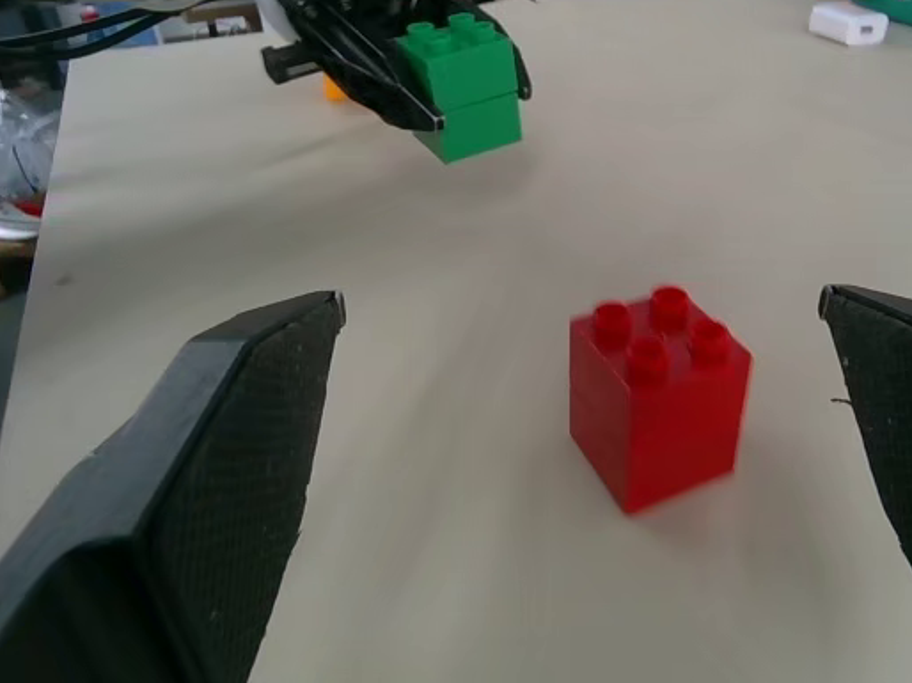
Under the rule 'ignore the green cube @ column 487, row 125 unless it is the farther of it and the red cube @ column 657, row 371 from the lens', is the green cube @ column 487, row 125 ignored?

no

To slide the green cube @ column 487, row 125 until it touches the red cube @ column 657, row 371, which way, left or right, must the green cube @ column 487, row 125 be pushed as seen in the image?

right

Is `depth(the red cube @ column 657, row 371) - depth(the green cube @ column 487, row 125)` negative or positive?

negative

From the camera's view, which side of the red cube @ column 657, row 371 should I push, left or right, to slide it away from the green cube @ column 487, row 125?

left

Trimming the image upward from its lower edge, which of the green cube @ column 487, row 125 or the red cube @ column 657, row 371 is the first to be trimmed off?

the red cube

